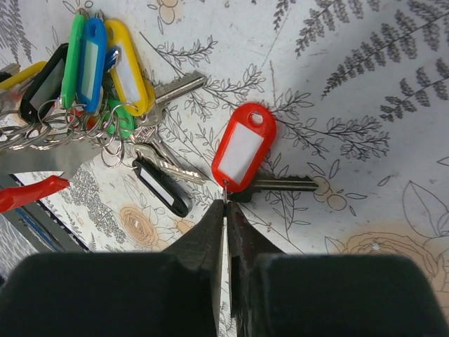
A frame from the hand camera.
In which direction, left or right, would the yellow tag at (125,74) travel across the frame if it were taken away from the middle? left
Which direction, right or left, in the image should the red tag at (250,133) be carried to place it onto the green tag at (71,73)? left
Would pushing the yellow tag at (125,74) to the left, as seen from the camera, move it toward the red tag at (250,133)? no
